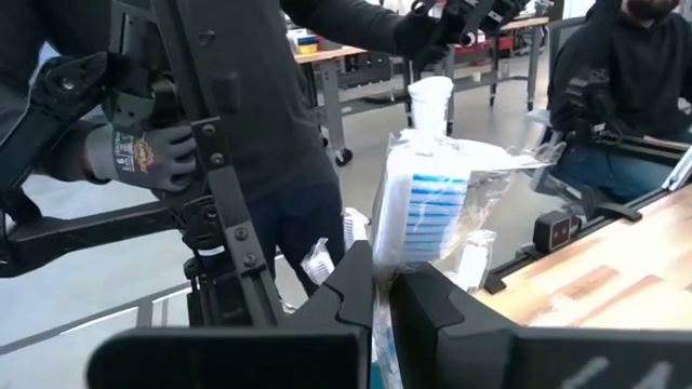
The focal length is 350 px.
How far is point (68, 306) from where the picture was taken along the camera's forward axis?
74.80 inches

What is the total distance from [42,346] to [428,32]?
2122 millimetres

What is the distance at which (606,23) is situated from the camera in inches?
31.59

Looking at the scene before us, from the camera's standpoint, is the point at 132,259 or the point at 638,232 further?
the point at 132,259

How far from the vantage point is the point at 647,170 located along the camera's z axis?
31.58 inches

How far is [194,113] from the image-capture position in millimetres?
224

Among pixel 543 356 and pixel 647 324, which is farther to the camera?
pixel 647 324

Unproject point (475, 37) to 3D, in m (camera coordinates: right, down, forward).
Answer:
(0.238, -0.293, 0.643)

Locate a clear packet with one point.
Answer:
[425,205]

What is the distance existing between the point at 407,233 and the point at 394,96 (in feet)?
11.79

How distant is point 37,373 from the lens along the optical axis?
1505 millimetres

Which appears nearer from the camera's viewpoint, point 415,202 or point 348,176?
point 415,202

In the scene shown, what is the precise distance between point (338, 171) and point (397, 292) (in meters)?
3.07

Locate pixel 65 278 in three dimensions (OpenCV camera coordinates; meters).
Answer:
(-1.726, 0.504, 2.139)

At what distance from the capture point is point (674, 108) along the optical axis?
1.24 meters

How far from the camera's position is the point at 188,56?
0.21 meters

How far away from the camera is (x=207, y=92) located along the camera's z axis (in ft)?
0.73

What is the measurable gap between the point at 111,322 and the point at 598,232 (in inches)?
80.50
